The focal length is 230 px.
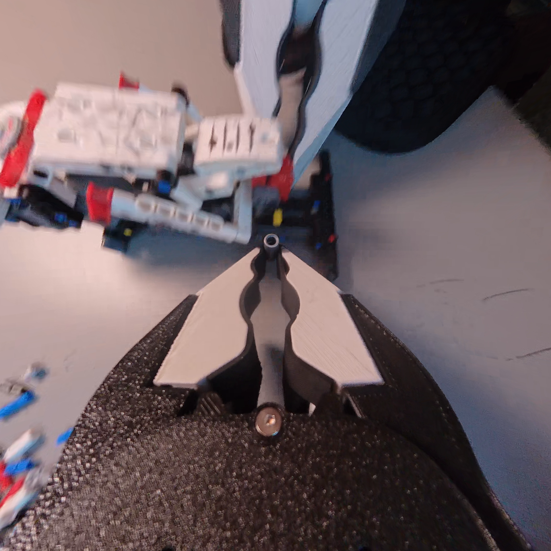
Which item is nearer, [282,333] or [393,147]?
[282,333]

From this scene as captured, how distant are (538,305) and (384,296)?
9.4cm

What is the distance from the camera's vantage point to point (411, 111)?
17.1cm

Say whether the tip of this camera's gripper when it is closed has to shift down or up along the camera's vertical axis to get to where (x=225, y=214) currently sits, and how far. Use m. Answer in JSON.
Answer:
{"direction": "up", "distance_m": 0.020}

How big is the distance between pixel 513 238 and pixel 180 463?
22.5 centimetres

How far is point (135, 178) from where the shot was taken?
10.2cm

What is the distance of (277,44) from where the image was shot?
0.12 meters

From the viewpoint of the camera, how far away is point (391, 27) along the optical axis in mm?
114

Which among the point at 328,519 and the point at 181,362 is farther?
the point at 181,362

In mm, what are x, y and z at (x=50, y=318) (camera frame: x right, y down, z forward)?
(-160, 30, 164)

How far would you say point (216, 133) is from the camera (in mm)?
107

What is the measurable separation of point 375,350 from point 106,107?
147 mm

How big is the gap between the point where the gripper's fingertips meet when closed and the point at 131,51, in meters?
0.27

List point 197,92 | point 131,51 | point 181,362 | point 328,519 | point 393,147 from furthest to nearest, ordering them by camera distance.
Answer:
1. point 131,51
2. point 197,92
3. point 393,147
4. point 181,362
5. point 328,519

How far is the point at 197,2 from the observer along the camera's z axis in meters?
0.25

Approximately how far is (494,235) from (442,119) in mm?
93

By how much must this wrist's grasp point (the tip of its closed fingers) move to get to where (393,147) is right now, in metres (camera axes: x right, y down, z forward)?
(0.091, -0.084, 0.025)

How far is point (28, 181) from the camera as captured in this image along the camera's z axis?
0.10 m

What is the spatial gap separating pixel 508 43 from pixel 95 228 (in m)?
0.36

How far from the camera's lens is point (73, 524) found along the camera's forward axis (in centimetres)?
3.9

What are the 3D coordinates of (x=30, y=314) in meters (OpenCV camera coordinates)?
(-0.175, 0.028, 0.165)

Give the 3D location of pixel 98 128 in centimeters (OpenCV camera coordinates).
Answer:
(-7.5, -6.2, 9.8)

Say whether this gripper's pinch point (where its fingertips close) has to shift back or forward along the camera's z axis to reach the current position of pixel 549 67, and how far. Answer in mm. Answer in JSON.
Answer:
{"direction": "forward", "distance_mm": 42}

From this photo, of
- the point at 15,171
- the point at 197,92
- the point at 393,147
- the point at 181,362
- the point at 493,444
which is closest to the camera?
the point at 181,362

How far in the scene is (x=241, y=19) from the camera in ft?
0.36

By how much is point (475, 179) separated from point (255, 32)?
0.584 feet
